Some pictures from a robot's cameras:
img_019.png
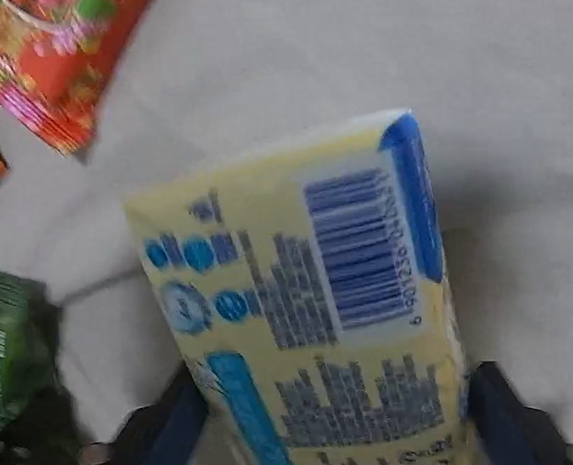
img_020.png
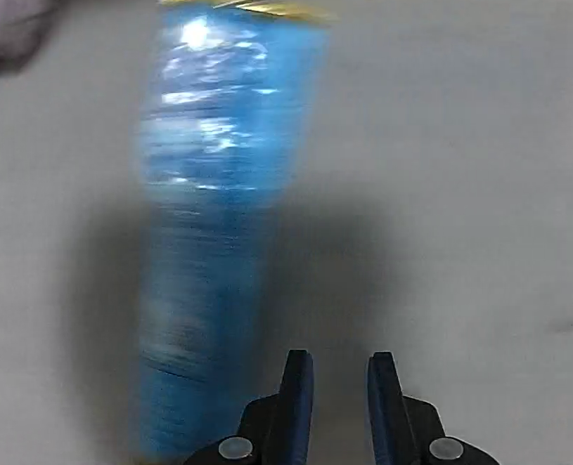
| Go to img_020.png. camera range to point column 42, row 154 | 12.0 centimeters |
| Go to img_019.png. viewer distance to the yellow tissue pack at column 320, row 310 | 8.6 centimeters |
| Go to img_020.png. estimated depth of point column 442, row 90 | 10.3 centimeters |
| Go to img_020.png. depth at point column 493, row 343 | 11.6 centimeters |
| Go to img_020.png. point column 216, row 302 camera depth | 10.9 centimeters |
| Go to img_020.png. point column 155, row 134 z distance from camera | 11.0 centimeters |
